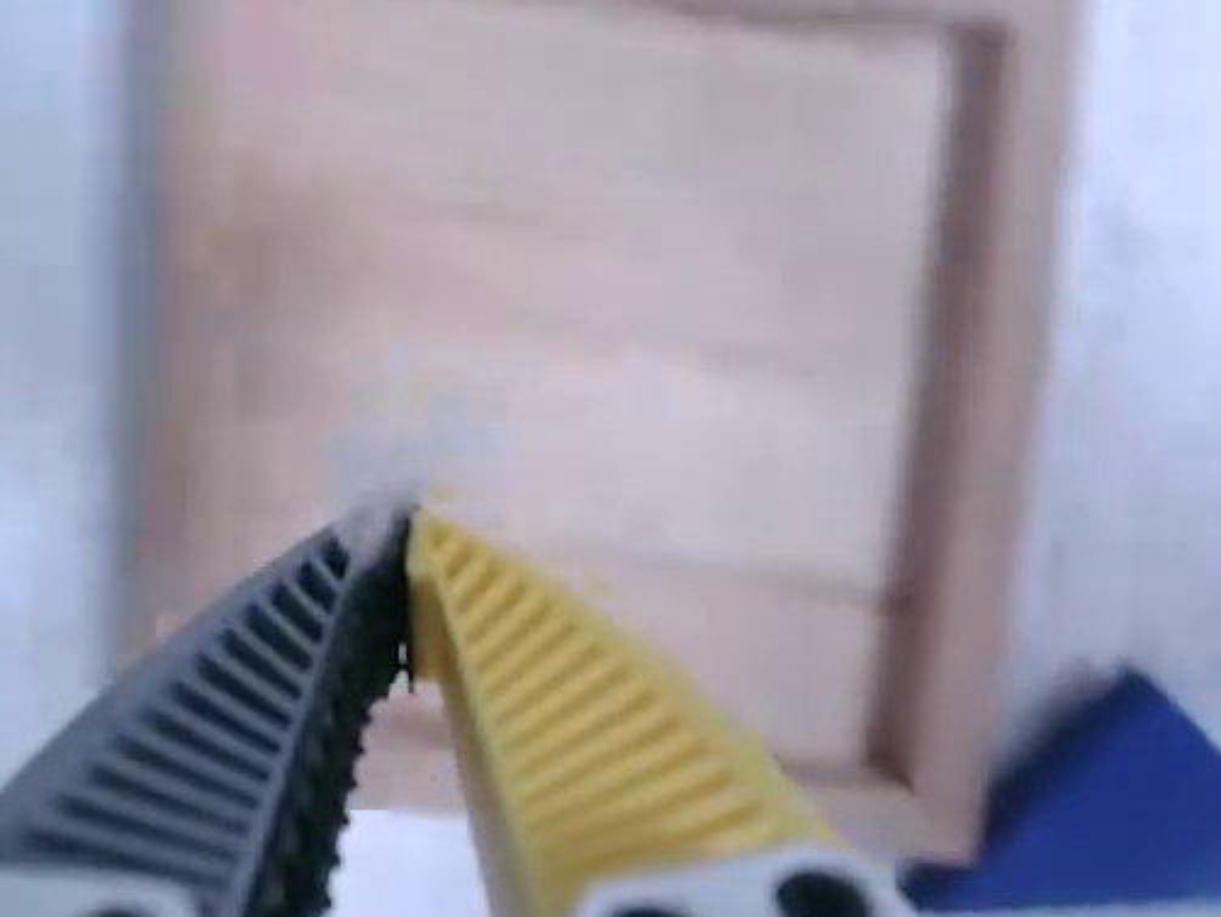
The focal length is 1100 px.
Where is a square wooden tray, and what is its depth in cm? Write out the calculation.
Position in the image: (1013, 344)
Edges: (130, 304), (1037, 404)
Size in pixels = √((1037 - 130)² + (404 - 304)²) = 912 px
Physical size ≈ 12.8 cm
Depth = focal length · physical size / size in pixels = 1100 · 12.8 / 912 = 15.4 cm
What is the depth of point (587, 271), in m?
0.154
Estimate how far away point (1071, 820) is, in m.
0.165
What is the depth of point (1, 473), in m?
0.154
